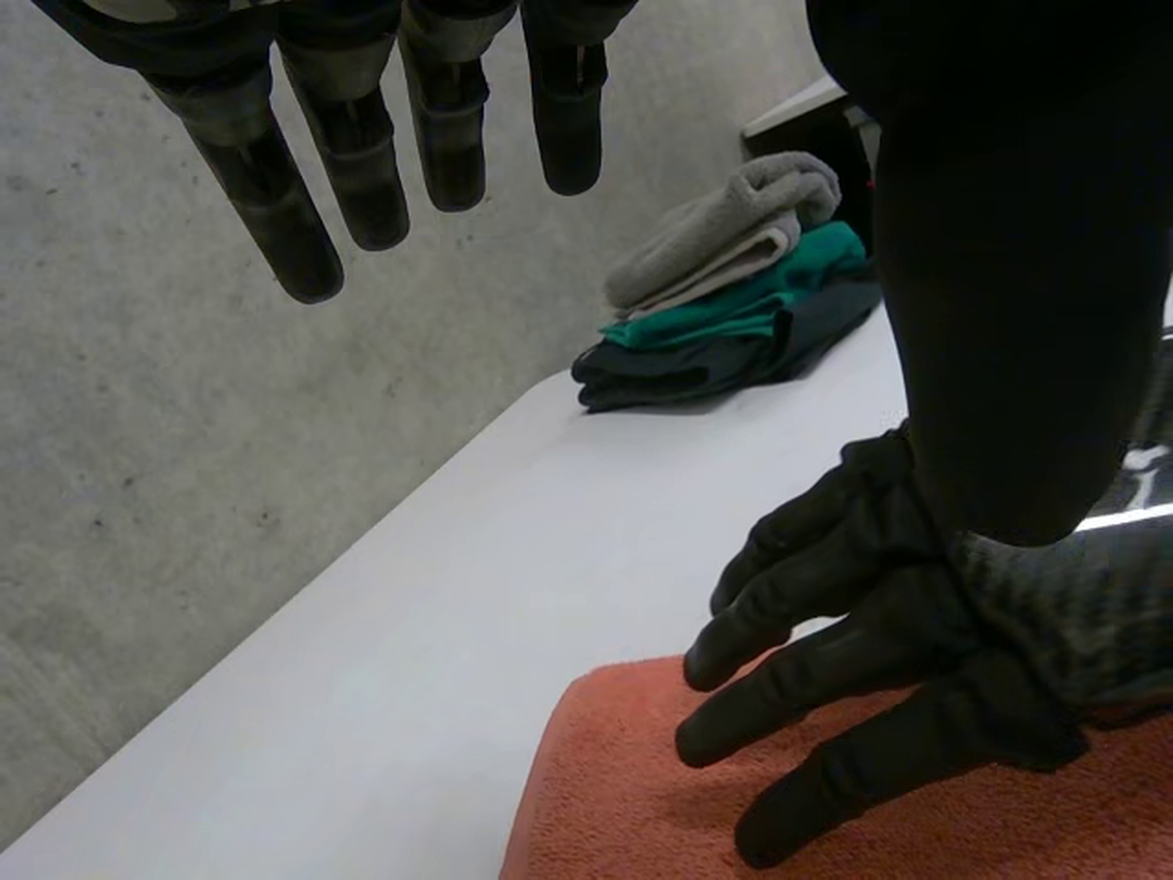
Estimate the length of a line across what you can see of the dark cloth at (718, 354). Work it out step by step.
True size ≈ 27.2 cm
Endpoints: (582, 390), (865, 316)
Size in the image = √((865 − 582)² + (390 − 316)²) = 293 px
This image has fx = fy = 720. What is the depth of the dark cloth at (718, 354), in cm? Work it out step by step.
Distance from the camera = focal length × true size ÷ size in the image = 720 × 27.2 ÷ 293 = 66.8 cm
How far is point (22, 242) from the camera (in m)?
0.548
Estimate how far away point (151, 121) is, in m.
0.634
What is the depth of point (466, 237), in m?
0.925
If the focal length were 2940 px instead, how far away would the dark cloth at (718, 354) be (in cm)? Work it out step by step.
Distance from the camera = focal length × true size ÷ size in the image = 2940 × 27.2 ÷ 293 = 272.9 cm
